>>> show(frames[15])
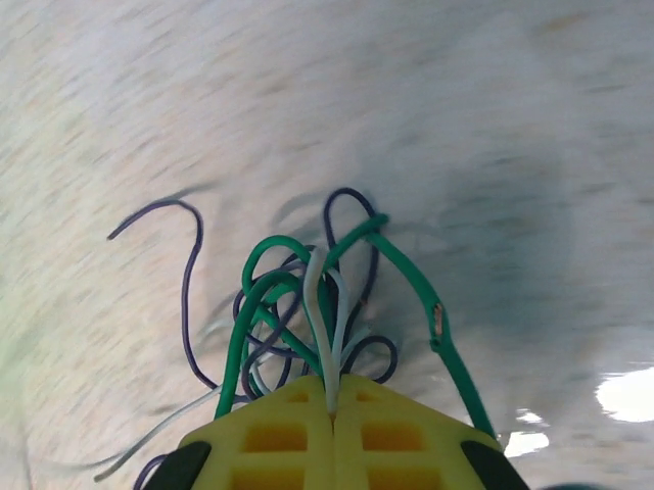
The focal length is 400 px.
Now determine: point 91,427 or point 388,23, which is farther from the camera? point 91,427
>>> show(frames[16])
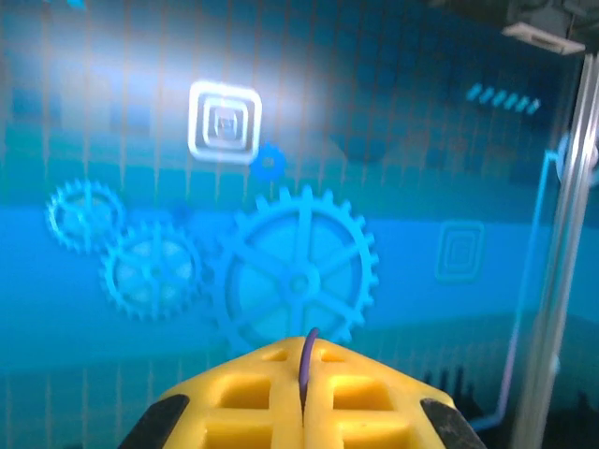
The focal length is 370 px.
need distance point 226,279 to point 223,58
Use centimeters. 28.5
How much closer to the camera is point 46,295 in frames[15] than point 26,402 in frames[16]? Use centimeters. 24.8
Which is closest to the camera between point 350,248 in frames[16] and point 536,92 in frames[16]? point 350,248 in frames[16]
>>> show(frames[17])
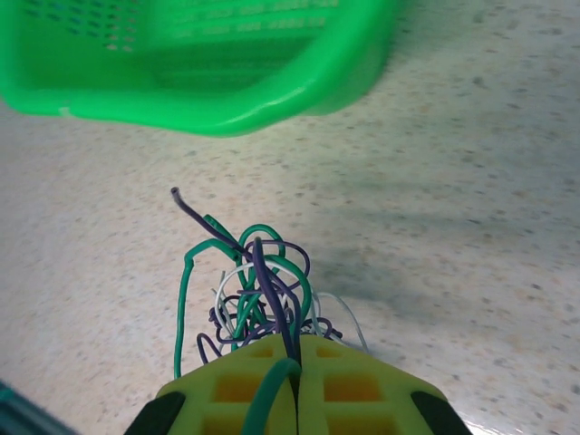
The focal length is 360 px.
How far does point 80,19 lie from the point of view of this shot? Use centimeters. 24.7
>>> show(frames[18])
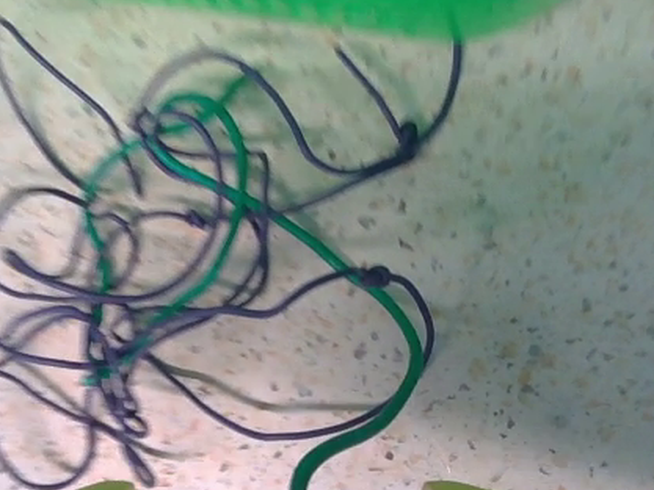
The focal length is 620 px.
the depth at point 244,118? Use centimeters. 17.8
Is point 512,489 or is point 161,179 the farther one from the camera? point 161,179
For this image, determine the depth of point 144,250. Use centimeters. 18.0
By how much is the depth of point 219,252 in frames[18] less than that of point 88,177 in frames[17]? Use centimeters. 15.5
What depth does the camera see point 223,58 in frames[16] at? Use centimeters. 44.8
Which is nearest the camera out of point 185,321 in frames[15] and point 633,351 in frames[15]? point 633,351 in frames[15]
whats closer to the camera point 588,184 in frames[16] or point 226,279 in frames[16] point 226,279 in frames[16]
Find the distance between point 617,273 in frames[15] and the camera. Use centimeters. 9.1
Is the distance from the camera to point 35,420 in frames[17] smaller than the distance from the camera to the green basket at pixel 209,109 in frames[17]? no
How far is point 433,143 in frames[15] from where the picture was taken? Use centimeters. 10.3
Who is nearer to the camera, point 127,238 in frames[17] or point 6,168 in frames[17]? point 127,238 in frames[17]
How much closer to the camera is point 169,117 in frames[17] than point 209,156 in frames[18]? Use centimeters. 4.2
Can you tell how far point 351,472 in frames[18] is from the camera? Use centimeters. 15.7
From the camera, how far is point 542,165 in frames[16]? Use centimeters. 73.2
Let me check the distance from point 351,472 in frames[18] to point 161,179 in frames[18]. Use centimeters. 10.0
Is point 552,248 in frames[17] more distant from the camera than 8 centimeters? yes
